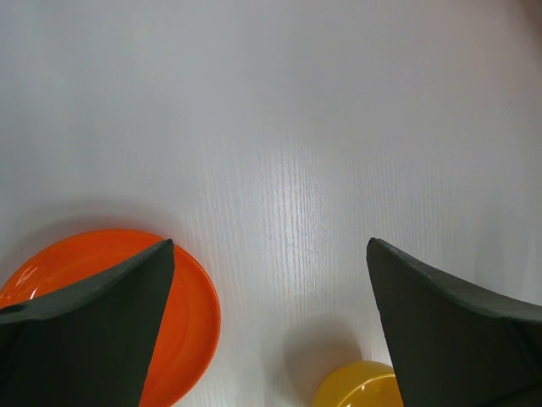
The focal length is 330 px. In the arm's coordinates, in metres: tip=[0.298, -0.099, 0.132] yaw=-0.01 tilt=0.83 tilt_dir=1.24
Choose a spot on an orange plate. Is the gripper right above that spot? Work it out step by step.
Orange plate: pixel (189, 334)
Going straight down, the gripper lands at: (221, 212)
Offset right in the picture ≈ -0.030 m
Offset up in the picture ≈ -0.096 m
Picture right, in the arm's axes = (cos(yaw), sin(yaw)) = (cos(-0.01), sin(-0.01)) = (1.000, -0.010)
Picture up, in the arm's axes = (-sin(yaw), cos(yaw)) = (0.010, 1.000)
Move = offset right · picture right + offset up · picture up = -0.030 · (1.000, -0.010) + (-0.096) · (0.010, 1.000) = (-0.031, -0.096) m
Target = tip + move = (0.298, -0.099) + (-0.031, -0.096) = (0.267, -0.195) m
Distance to move = √((-0.031)² + (-0.096)²) = 0.101 m
Lined up (within 0.02 m)? 0.101 ≥ 0.02, so no
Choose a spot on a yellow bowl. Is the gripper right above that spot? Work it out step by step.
Yellow bowl: pixel (349, 381)
Going straight down, the gripper lands at: (221, 212)
Offset right in the picture ≈ 0.095 m
Offset up in the picture ≈ -0.143 m
Picture right, in the arm's axes = (cos(yaw), sin(yaw)) = (cos(-0.01), sin(-0.01)) = (1.000, -0.010)
Picture up, in the arm's axes = (-sin(yaw), cos(yaw)) = (0.010, 1.000)
Move = offset right · picture right + offset up · picture up = 0.095 · (1.000, -0.010) + (-0.143) · (0.010, 1.000) = (0.094, -0.144) m
Target = tip + move = (0.298, -0.099) + (0.094, -0.144) = (0.392, -0.243) m
Distance to move = √(0.094² + (-0.144)²) = 0.172 m
Lined up (within 0.02 m)? 0.172 ≥ 0.02, so no
